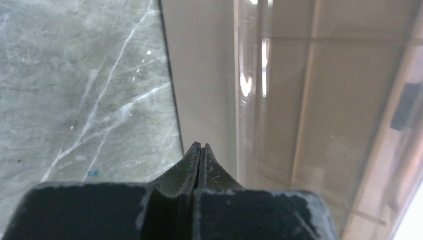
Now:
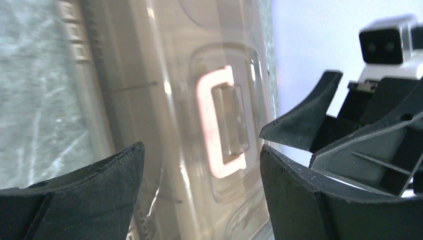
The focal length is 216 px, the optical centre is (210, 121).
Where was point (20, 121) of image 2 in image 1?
[109, 31]
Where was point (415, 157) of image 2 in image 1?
moved
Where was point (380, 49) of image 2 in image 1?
moved
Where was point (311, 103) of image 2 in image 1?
moved
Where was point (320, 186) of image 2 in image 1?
on the gripper
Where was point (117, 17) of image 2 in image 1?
out of view
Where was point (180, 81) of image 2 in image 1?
out of view
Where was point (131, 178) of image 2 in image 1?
on the gripper
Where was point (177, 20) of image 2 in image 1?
out of view
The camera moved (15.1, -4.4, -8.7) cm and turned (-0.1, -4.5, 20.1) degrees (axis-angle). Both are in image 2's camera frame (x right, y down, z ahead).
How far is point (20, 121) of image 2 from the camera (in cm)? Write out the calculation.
Same point in image 1: (109, 31)
Lens distortion: small
With the camera's turn undone = (109, 31) rotated by (0.1, 4.5, -20.1) degrees = (105, 70)
Shift in x = 105 - 20 = 85 px
Pixels from centre = 105 - 210 = -105 px
Depth = (focal length * move right - pixels from centre * move ahead) / shift = (216 * 15.1 - (-105) * (-8.7)) / 85 = (3261.6 - 913.5) / 85 = 2348.1 / 85 = 27.6 cm
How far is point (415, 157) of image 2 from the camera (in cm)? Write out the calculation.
Same point in image 1: it moved, so can't triangulate
Depth ~ 16.3 cm
